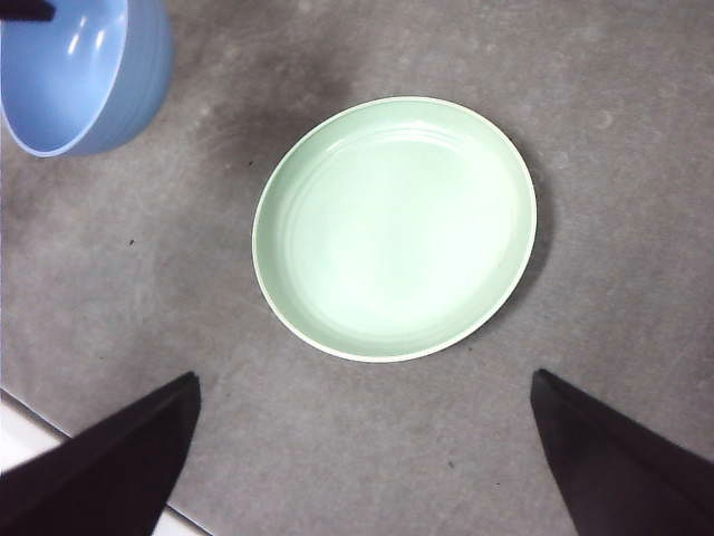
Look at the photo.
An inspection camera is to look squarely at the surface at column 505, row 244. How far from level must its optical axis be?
59 deg.
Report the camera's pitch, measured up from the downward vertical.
26 deg.
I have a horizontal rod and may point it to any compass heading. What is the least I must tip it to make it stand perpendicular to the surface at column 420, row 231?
89 deg.
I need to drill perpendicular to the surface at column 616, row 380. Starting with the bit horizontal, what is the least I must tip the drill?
90 deg.
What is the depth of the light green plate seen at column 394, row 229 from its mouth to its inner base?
2.0 centimetres.
